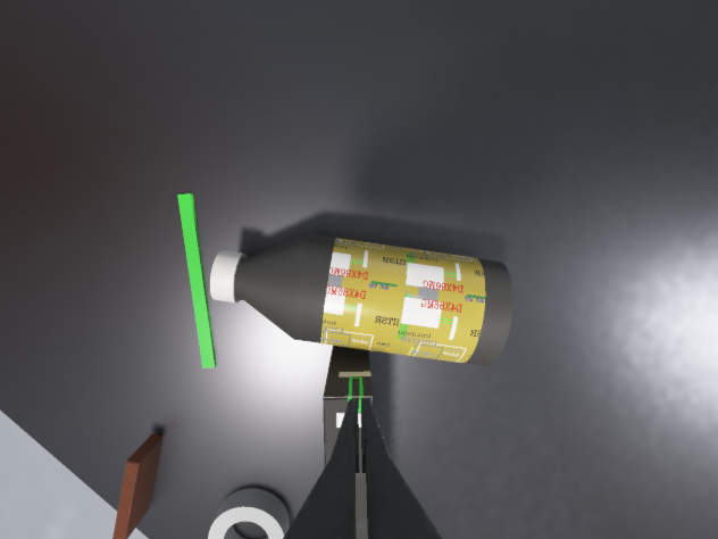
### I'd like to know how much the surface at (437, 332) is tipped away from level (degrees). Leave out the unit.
16

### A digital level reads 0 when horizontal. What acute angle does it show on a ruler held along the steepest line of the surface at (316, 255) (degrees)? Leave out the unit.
46

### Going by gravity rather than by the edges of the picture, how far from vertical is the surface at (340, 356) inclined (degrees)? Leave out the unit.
0

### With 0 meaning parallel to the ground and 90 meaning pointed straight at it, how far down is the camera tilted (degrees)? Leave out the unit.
83

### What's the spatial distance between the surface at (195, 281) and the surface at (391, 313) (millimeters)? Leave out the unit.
141

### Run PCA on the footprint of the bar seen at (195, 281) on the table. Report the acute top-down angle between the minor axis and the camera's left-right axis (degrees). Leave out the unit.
3

